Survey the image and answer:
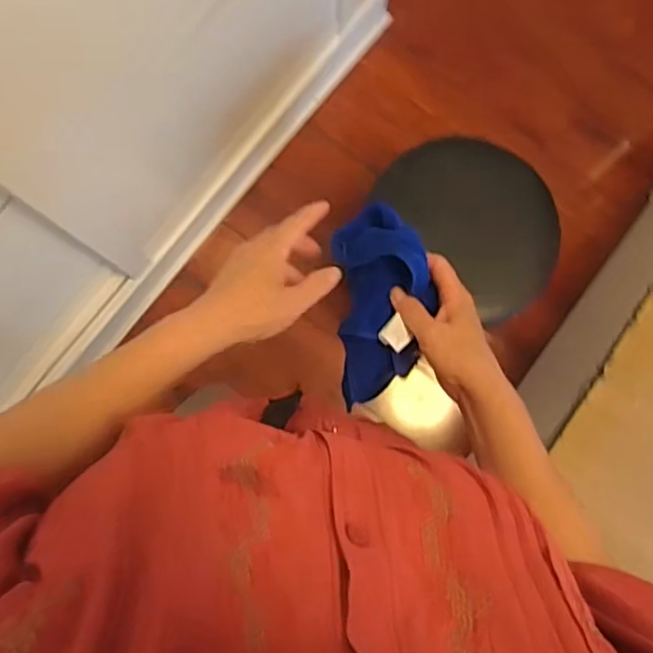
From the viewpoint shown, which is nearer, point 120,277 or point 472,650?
point 472,650

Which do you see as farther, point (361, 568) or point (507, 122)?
point (507, 122)

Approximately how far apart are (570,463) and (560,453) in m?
0.020

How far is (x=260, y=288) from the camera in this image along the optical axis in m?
0.478

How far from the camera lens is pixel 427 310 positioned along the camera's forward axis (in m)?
0.547

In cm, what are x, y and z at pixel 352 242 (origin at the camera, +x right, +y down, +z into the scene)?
(2.4, -7.8, 58.1)

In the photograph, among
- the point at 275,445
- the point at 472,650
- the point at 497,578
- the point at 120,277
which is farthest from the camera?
the point at 120,277

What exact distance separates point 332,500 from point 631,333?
2.675ft

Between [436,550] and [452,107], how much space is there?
1352 mm

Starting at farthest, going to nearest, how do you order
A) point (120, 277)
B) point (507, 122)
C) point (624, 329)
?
point (507, 122) → point (120, 277) → point (624, 329)

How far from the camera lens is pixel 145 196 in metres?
1.167

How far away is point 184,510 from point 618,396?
86.1 centimetres

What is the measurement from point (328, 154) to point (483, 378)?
1.079 m

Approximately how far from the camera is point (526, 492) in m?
0.489

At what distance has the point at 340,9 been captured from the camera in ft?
4.137

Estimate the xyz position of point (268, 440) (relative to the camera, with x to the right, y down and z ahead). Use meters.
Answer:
(-0.033, 0.064, 0.348)

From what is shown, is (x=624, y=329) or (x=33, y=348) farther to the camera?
(x=33, y=348)

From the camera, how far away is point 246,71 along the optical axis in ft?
3.806

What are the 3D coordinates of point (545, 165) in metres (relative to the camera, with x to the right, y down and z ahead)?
(0.511, -0.375, 1.448)

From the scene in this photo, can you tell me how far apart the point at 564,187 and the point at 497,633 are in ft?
4.388

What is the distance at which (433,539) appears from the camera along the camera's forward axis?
0.317 meters

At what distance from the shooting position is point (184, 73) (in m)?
1.063

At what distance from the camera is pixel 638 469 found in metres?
1.008
